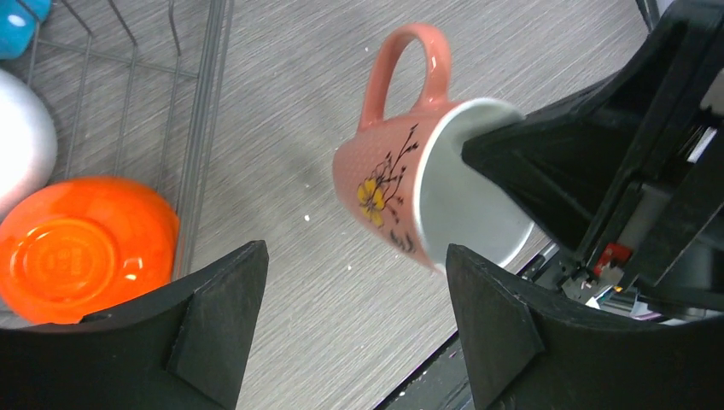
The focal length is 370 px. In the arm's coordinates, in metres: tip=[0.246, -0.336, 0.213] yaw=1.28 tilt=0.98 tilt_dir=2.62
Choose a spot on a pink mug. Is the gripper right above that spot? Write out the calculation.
Pink mug: at (416, 196)
Where the gripper would land: (286, 240)
Error right in the picture: about 0.020 m
Error up in the picture: about 0.022 m
Picture right, in the arm's axes = (cos(yaw), sin(yaw)) = (cos(1.28), sin(1.28)) = (0.287, 0.958)
Picture up, in the arm's axes = (-sin(yaw), cos(yaw)) = (-0.958, 0.287)
Move = error right * picture right + error up * picture up = 0.020 * (0.287, 0.958) + 0.022 * (-0.958, 0.287) = (-0.015, 0.025) m
New position = tip + move = (0.246, -0.336) + (-0.015, 0.025) = (0.231, -0.311) m
Distance to move = sqrt((-0.015)^2 + 0.025^2) = 0.029 m
Lined up (within 0.02 m)? 0.029 >= 0.02, so no
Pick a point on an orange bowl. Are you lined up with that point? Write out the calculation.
Orange bowl: at (89, 234)
Where the gripper would land: (286, 240)
Error right in the picture: about -0.127 m
Error up in the picture: about 0.006 m
Picture right, in the arm's axes = (cos(yaw), sin(yaw)) = (cos(1.28), sin(1.28)) = (0.287, 0.958)
Picture up, in the arm's axes = (-sin(yaw), cos(yaw)) = (-0.958, 0.287)
Move = error right * picture right + error up * picture up = -0.127 * (0.287, 0.958) + 0.006 * (-0.958, 0.287) = (-0.042, -0.120) m
New position = tip + move = (0.246, -0.336) + (-0.042, -0.120) = (0.204, -0.456) m
Distance to move = sqrt((-0.042)^2 + (-0.120)^2) = 0.127 m
Lined up (within 0.02 m)? 0.127 >= 0.02, so no
